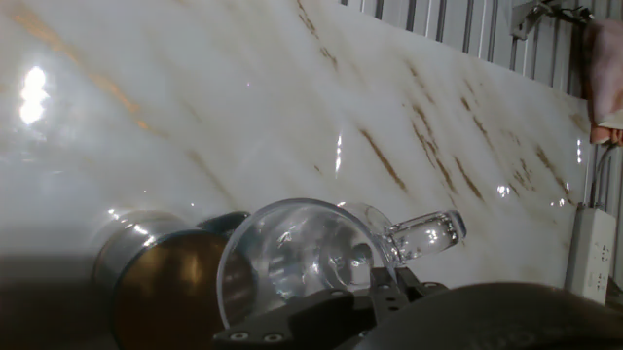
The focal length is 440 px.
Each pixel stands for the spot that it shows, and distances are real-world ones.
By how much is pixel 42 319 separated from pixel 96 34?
0.206 m

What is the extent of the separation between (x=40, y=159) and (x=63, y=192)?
27 millimetres

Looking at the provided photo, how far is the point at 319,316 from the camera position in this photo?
12.4cm

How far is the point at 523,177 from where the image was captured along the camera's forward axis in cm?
59.3

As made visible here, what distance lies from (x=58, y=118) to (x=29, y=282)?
11.5 centimetres

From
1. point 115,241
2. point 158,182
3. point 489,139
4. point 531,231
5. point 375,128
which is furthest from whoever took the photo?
point 531,231

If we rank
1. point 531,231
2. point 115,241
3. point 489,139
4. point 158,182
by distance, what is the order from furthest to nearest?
point 531,231, point 489,139, point 158,182, point 115,241

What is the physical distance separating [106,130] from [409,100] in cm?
30.6

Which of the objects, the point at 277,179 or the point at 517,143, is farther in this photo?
the point at 517,143

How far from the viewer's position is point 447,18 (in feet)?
1.699

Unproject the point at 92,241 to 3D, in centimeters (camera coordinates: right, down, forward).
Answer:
(-16.4, 4.7, 32.3)

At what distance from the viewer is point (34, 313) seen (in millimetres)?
304

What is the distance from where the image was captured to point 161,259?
247mm

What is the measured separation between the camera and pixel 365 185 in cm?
45.5

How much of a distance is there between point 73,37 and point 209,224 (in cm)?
16.6

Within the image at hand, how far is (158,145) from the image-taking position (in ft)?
1.138

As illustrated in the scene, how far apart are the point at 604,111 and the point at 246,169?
56.4 centimetres

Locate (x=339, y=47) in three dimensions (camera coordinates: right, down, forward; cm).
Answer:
(2.1, -12.9, 43.6)

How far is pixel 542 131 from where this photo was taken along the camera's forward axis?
61.6cm

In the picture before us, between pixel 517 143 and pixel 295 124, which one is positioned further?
pixel 517 143

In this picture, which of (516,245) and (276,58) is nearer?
(276,58)

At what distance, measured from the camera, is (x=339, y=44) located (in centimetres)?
43.6

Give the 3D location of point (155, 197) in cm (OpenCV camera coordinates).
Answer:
(-12.7, 1.6, 34.6)
